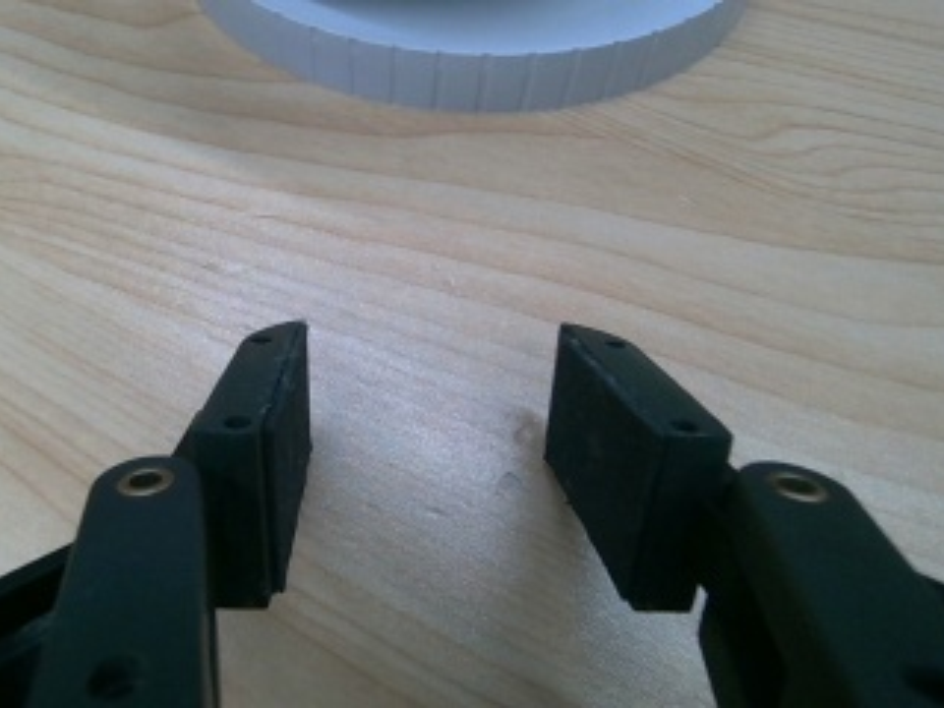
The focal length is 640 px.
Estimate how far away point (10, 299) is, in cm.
12.5
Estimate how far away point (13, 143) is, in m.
0.147
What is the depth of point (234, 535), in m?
0.070
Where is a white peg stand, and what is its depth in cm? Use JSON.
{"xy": [443, 54], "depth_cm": 14.1}
